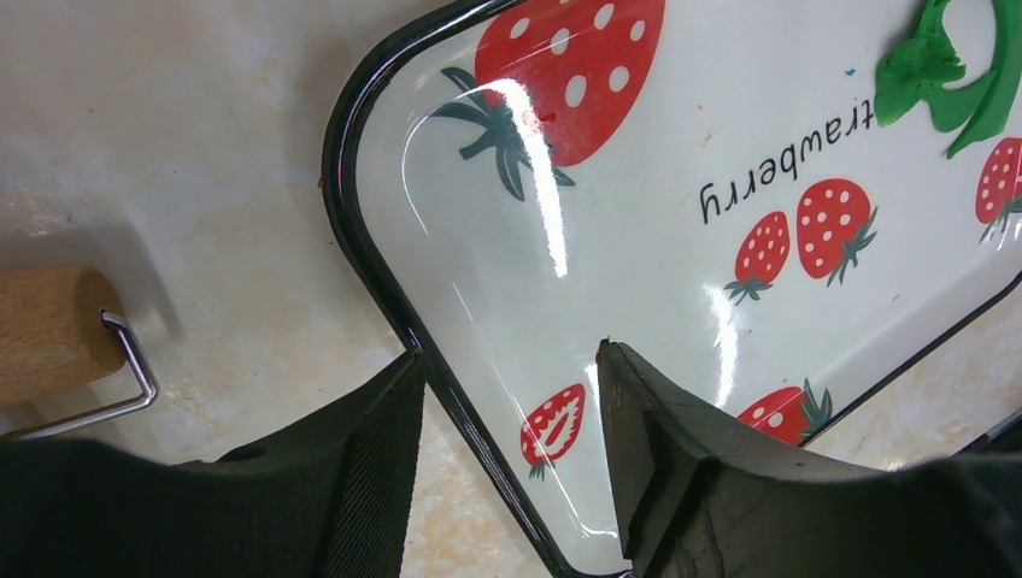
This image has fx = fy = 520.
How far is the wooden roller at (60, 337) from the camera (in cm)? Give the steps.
Actual size: about 2.6 cm
Opposite edges: (59, 268), (62, 388)
Size in pixels = sqrt((62 - 59)^2 + (388 - 268)^2) = 120 px
Distance from the camera = focal length * actual size / size in pixels = 520 * 2.6 / 120 = 11.3 cm
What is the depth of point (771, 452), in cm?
8.1
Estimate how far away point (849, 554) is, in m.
0.046
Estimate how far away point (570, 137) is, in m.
0.167
